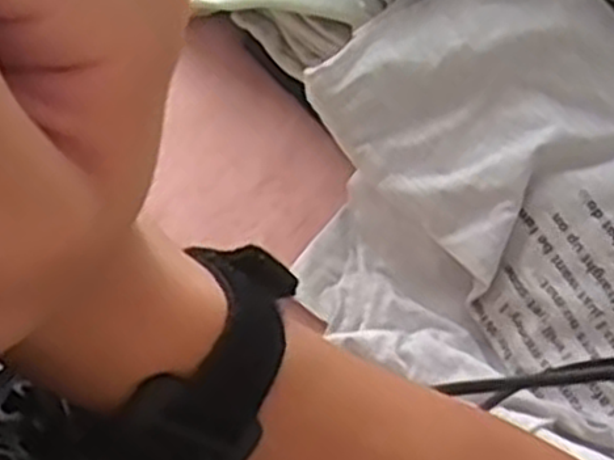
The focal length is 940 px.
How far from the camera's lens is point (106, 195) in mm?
165

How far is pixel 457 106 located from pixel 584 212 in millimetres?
102

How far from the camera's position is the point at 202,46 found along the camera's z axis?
0.76 meters

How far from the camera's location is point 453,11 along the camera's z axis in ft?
1.90

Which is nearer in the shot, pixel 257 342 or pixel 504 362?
pixel 257 342

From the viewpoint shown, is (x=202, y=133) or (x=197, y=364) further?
(x=202, y=133)

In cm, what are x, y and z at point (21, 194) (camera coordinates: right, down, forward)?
(-4.2, -0.6, 14.7)

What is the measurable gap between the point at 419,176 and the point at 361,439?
0.32m

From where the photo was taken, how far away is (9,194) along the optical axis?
145 millimetres

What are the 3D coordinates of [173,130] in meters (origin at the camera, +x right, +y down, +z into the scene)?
(-0.096, -0.074, 0.700)

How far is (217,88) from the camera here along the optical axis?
725 mm

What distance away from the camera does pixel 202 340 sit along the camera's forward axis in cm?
23.3

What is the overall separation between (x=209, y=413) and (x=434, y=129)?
36.4cm

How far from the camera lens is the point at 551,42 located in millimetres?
570

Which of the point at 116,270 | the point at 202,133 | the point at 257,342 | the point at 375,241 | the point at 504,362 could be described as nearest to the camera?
the point at 116,270

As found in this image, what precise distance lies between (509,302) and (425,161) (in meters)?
0.10

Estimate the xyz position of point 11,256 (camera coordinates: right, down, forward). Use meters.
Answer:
(-0.045, 0.004, 0.152)

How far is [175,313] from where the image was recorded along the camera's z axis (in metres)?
0.23

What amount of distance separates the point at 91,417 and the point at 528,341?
0.36 meters

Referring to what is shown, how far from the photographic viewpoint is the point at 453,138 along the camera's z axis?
22.47 inches

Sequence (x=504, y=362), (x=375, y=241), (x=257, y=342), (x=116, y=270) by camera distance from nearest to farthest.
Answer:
1. (x=116, y=270)
2. (x=257, y=342)
3. (x=504, y=362)
4. (x=375, y=241)

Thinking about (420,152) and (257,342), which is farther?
(420,152)

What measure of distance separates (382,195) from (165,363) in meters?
0.36
